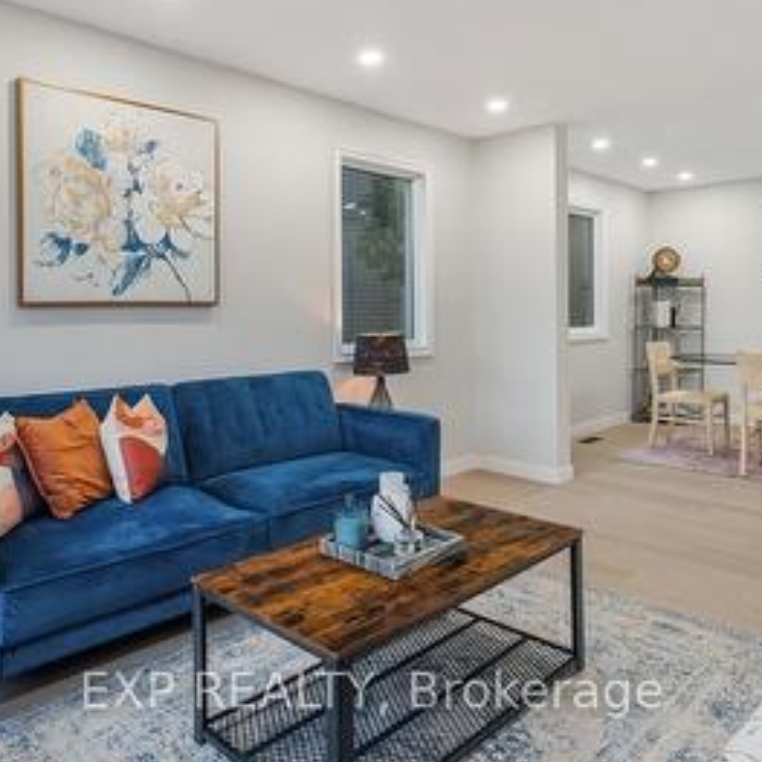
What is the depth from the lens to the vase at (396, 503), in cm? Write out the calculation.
Edges: (389, 471), (395, 544)
Physical size across the view ≈ 23.4 cm
Apparent size = √((395 − 389)² + (544 − 471)²) = 73 px
Focal length ≈ 680 px
Distance from the camera = focal length × physical size / apparent size = 680 × 23.4 / 73 = 218.0 cm
